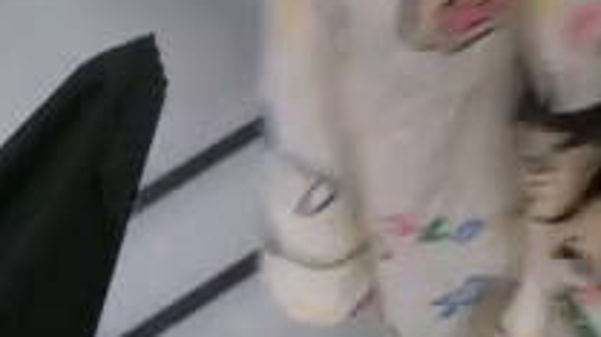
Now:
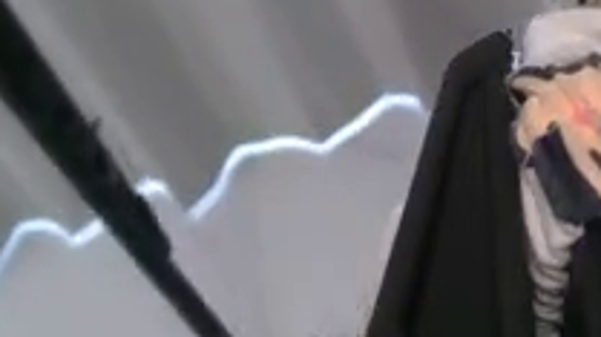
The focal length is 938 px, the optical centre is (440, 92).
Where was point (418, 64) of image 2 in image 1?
out of view
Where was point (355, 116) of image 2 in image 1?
out of view
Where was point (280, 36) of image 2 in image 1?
out of view
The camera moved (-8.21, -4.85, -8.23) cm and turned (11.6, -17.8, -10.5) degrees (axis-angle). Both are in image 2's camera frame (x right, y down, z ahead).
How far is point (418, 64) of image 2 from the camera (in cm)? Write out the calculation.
Match in image 1: out of view, so can't triangulate
Depth by eye ≈ 145.0 cm
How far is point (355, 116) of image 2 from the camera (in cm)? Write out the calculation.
Match in image 1: out of view, so can't triangulate
Depth by eye ≈ 149.8 cm
